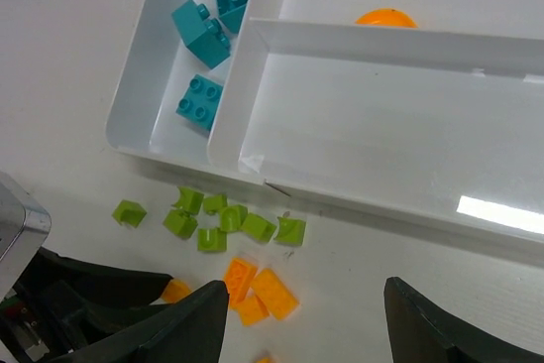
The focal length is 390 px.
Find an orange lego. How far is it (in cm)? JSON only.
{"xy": [273, 294], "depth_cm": 25.3}
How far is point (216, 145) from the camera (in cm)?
24.9
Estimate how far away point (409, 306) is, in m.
0.11
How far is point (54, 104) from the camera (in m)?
0.35
